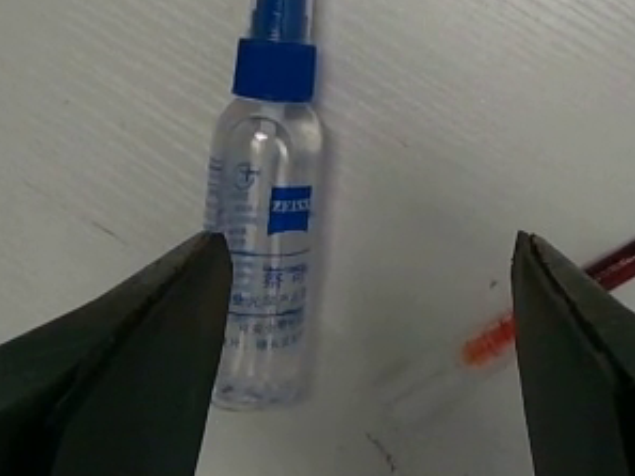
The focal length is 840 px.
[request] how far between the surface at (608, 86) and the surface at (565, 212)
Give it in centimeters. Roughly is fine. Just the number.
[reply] 4
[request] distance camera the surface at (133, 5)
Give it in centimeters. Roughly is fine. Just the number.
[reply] 25
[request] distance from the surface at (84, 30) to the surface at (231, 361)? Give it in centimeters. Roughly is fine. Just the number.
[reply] 11
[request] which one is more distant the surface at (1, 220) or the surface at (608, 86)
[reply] surface at (1, 220)
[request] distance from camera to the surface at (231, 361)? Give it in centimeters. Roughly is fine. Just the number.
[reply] 25
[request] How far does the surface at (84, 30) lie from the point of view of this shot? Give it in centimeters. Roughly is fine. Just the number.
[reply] 26
